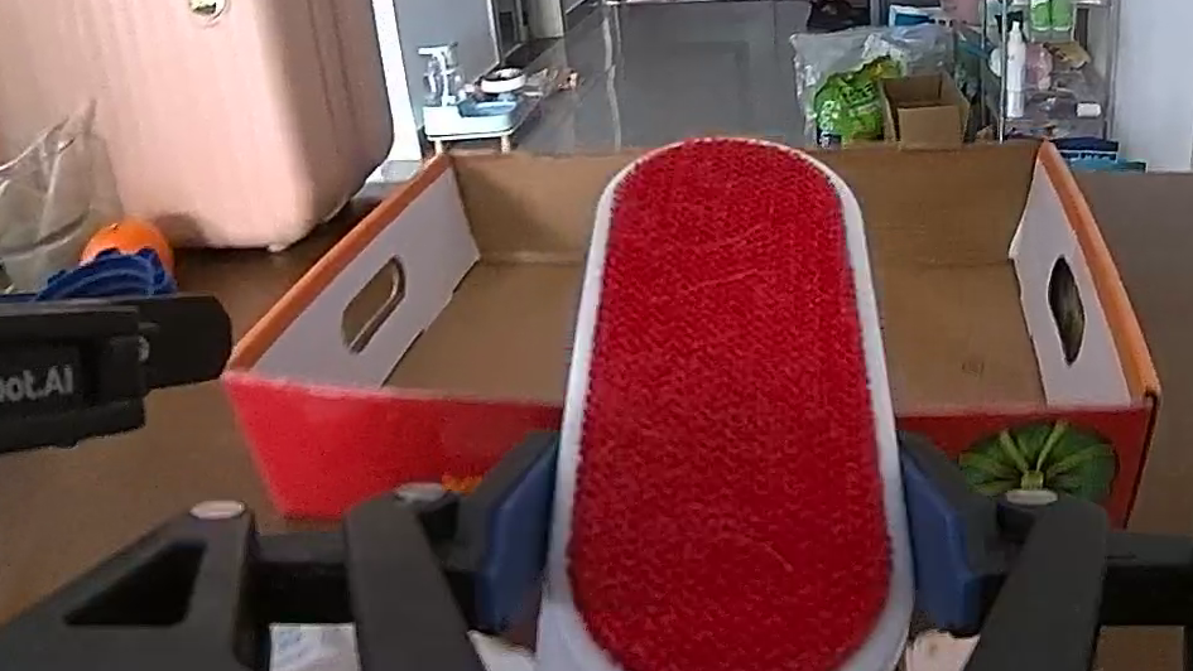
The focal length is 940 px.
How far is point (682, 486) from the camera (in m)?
0.12
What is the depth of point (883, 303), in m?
0.47
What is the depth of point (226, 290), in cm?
53.0
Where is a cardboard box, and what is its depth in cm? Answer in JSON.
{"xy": [924, 109], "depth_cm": 245.1}
